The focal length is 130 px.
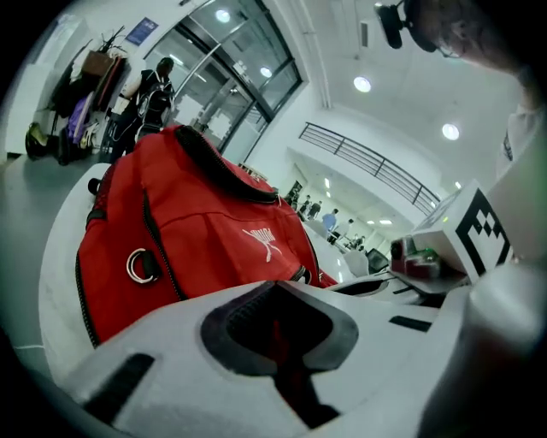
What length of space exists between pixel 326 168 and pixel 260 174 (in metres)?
2.766

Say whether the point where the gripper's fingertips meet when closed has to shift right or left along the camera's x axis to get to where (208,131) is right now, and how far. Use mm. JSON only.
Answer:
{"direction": "left", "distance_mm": 1525}

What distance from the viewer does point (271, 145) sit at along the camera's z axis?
3796 millimetres

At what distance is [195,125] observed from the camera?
2152 millimetres

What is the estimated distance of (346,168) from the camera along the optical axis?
3702 mm

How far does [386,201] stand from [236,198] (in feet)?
15.111

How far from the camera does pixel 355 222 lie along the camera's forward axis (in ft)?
19.973

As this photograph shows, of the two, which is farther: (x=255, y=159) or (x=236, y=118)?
(x=255, y=159)

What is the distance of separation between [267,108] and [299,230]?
4315 millimetres

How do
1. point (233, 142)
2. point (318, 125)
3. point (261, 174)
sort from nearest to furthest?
point (261, 174) < point (233, 142) < point (318, 125)

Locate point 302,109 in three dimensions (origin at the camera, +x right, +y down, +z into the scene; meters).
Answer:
(0.975, -3.768, 3.637)

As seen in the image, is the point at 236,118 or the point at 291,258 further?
the point at 236,118

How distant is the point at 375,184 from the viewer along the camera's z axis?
3.328 m

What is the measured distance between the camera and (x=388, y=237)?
5169mm

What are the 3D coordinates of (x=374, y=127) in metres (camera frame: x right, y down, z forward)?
(3.620, -3.296, 3.339)

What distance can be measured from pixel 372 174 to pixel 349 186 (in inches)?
38.52

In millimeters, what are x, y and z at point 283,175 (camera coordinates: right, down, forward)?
(410, -1874, 5463)

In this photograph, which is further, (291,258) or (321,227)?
(321,227)

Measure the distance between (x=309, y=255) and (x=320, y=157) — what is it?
463.6 cm

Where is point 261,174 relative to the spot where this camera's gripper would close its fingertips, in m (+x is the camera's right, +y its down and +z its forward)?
(-0.287, -1.007, 2.610)

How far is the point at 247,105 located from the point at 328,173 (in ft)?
11.438

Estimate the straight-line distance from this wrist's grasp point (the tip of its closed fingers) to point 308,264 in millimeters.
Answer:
121

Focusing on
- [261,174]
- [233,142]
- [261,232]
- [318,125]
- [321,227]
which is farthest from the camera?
[318,125]

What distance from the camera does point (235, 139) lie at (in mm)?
3198

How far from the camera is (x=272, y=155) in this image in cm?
413.9

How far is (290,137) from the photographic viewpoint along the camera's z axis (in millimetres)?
4176

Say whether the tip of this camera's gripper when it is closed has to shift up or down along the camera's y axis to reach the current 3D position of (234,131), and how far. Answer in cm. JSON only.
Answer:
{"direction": "up", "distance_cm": 236.0}
